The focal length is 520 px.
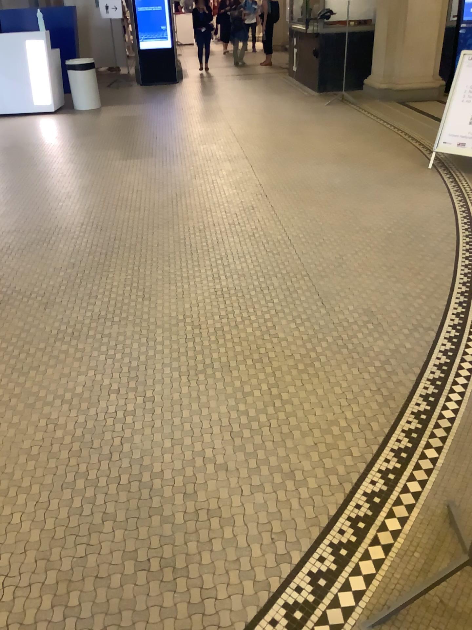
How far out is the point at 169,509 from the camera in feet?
5.86

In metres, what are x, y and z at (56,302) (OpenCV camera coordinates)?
(-1.05, -0.03, 3.06)

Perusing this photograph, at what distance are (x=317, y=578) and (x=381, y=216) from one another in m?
3.04

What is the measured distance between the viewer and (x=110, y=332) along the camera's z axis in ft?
9.05

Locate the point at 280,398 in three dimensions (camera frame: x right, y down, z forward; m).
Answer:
(0.20, 0.39, 2.26)

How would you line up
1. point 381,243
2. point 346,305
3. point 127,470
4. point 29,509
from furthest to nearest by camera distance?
point 381,243 → point 346,305 → point 127,470 → point 29,509

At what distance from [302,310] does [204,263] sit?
2.82ft

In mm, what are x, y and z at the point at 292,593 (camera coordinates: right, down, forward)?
(168, 830, 1521)

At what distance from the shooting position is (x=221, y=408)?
2.22m

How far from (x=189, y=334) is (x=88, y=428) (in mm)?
768

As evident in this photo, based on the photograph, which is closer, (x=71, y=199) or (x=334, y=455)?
(x=334, y=455)

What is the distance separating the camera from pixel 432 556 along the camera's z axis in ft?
5.10

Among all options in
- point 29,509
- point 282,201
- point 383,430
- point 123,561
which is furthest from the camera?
point 282,201

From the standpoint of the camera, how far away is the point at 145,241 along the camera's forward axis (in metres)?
3.80

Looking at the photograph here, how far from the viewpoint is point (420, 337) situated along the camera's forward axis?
263 centimetres

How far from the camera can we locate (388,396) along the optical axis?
2.25 m

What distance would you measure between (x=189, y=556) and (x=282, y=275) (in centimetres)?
195

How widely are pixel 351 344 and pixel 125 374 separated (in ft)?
3.64

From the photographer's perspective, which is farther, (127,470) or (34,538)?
(127,470)

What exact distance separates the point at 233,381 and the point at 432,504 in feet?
3.18

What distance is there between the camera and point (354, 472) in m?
1.89

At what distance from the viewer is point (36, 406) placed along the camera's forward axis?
2275mm

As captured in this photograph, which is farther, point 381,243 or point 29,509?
point 381,243
